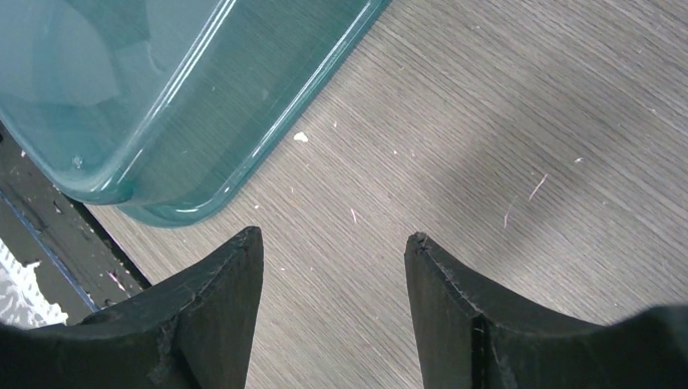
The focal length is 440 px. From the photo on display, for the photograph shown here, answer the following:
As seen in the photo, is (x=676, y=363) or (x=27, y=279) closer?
(x=676, y=363)

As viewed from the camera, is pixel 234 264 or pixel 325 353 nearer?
pixel 234 264

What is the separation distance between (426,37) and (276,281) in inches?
7.77

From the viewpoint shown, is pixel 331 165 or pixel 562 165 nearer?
pixel 562 165

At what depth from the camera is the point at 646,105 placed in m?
0.220

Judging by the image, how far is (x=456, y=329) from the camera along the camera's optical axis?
8.6 centimetres

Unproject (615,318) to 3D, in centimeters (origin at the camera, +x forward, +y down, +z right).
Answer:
(23.7, 6.8, 14.9)

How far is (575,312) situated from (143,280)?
13.13 inches

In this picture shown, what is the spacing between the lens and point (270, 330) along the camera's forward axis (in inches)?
12.96

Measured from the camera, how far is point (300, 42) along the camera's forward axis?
0.290m

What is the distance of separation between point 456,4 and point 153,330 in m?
0.244

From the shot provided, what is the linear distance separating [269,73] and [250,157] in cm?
6.2

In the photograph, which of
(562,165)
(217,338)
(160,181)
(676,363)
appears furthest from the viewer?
(160,181)

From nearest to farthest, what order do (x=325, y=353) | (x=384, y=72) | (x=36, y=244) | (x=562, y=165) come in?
1. (x=562, y=165)
2. (x=384, y=72)
3. (x=325, y=353)
4. (x=36, y=244)

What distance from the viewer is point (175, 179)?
0.347 m

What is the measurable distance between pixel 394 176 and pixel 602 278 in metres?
0.129

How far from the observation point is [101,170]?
0.259 m

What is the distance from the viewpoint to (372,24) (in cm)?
27.0

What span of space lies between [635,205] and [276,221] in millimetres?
221

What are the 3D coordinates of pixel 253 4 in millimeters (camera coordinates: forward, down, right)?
(301, -133, -64)

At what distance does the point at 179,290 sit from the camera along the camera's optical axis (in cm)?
9.1

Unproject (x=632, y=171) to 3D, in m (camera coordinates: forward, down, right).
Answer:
(0.226, -0.012, 0.151)

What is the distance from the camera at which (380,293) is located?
0.290 m
